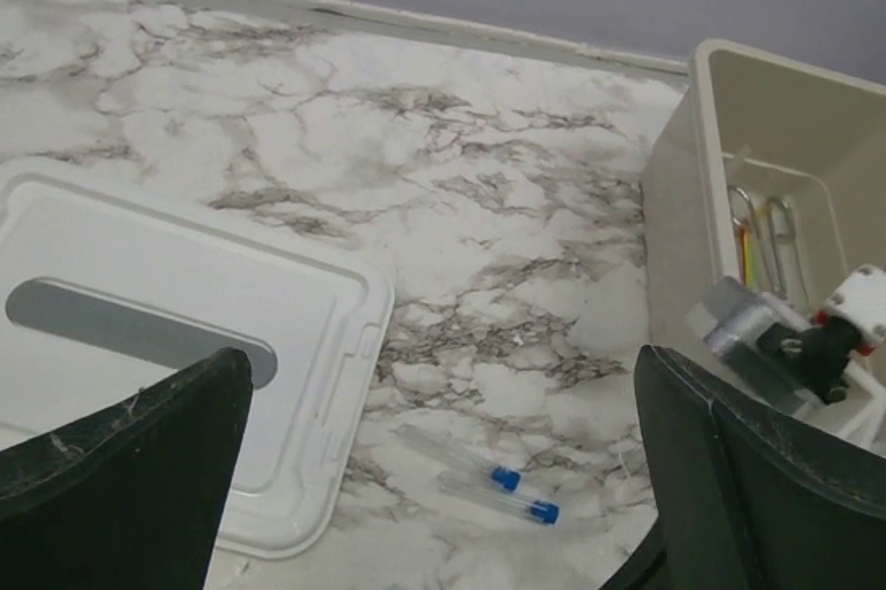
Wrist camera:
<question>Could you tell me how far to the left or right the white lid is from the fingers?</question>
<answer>My estimate is 26.3 centimetres left.</answer>
